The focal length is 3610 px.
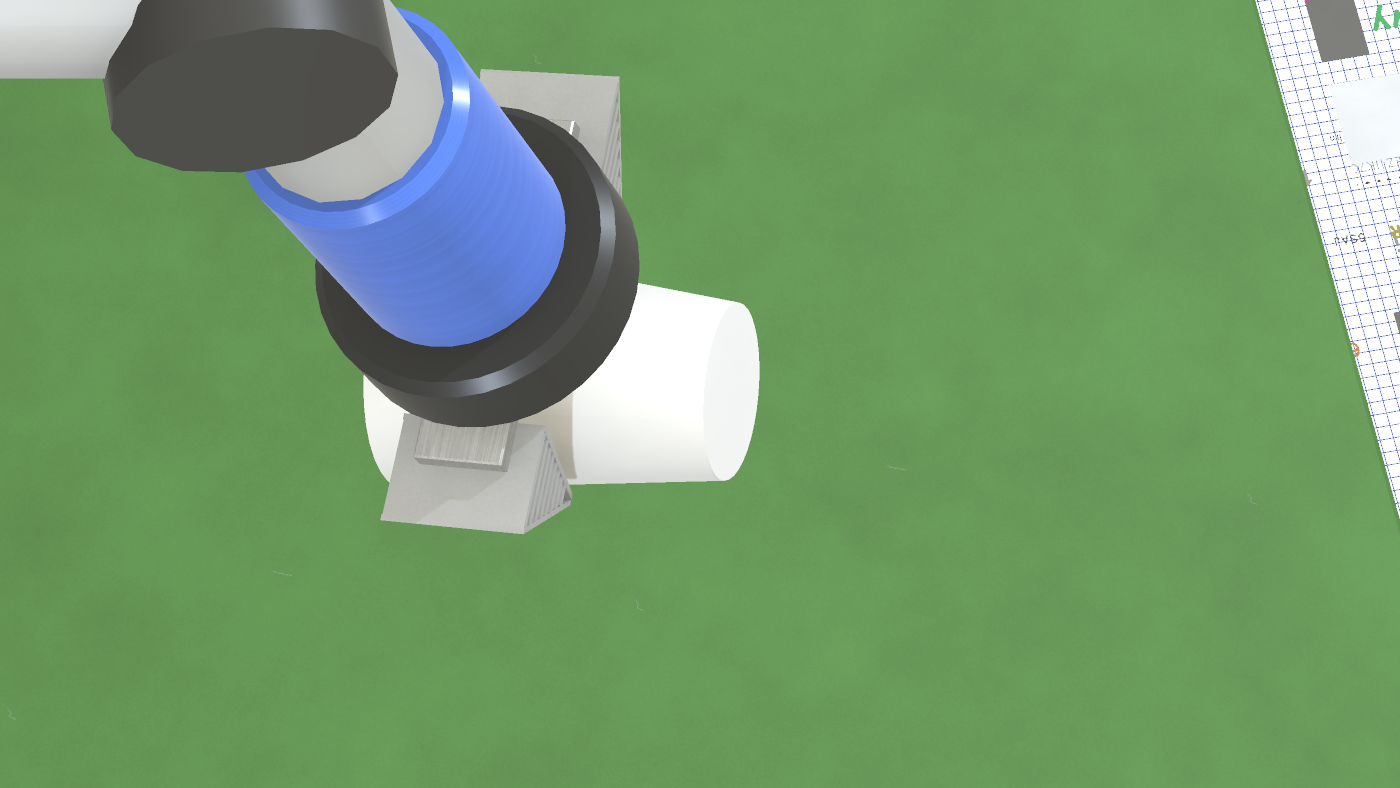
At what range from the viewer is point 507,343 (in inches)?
34.69

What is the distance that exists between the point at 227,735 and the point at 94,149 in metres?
0.230

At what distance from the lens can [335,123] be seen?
2.509 feet

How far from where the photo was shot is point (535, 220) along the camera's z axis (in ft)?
2.835

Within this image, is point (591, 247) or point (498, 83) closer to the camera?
point (591, 247)

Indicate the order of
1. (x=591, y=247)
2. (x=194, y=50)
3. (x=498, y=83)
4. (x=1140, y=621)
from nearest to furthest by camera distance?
(x=194, y=50)
(x=591, y=247)
(x=498, y=83)
(x=1140, y=621)

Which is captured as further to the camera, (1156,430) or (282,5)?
(1156,430)

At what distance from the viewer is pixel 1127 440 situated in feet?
4.138

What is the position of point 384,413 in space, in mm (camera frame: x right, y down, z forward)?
(-84, 5, 961)

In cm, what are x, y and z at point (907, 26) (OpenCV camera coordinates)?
(7.6, -13.5, 132.7)

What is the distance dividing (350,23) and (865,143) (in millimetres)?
588

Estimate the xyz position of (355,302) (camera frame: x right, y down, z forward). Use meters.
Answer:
(-0.086, -0.023, 0.897)

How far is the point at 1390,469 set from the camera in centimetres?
213.9

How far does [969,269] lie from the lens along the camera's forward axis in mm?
1287

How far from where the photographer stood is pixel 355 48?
738 mm

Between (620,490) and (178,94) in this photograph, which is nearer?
(178,94)

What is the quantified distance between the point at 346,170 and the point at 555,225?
0.286ft

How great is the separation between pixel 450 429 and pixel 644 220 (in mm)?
397

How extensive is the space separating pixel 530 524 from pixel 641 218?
0.402 meters

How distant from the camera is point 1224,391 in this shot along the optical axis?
126.8cm

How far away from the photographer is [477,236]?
2.762ft

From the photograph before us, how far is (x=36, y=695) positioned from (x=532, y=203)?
434 millimetres

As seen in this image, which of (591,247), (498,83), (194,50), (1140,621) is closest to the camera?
(194,50)
